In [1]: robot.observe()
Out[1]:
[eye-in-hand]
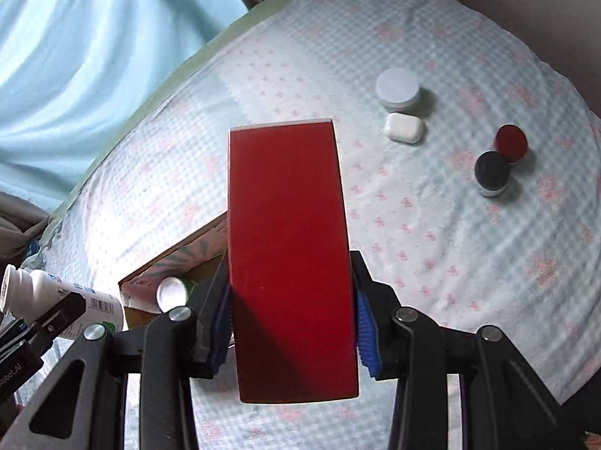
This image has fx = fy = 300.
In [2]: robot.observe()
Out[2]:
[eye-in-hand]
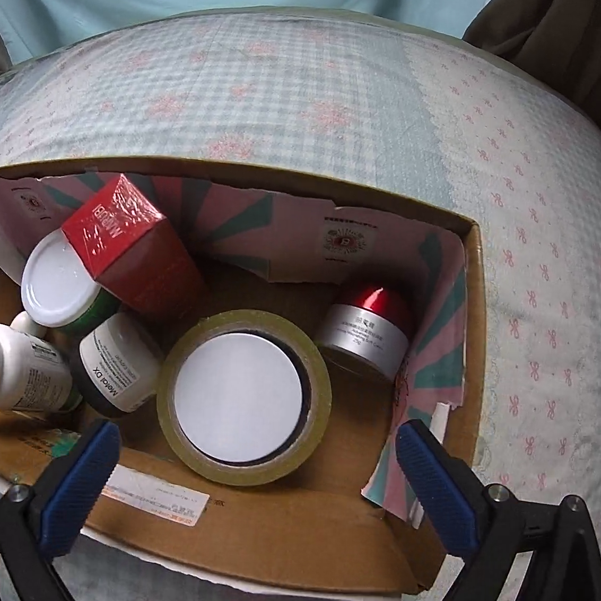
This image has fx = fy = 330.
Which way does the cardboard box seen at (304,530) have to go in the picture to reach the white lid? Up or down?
up
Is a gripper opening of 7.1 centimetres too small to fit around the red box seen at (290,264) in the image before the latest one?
nope
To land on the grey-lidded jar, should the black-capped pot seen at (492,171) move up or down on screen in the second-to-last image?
up
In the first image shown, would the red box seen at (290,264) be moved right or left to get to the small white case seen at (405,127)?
right
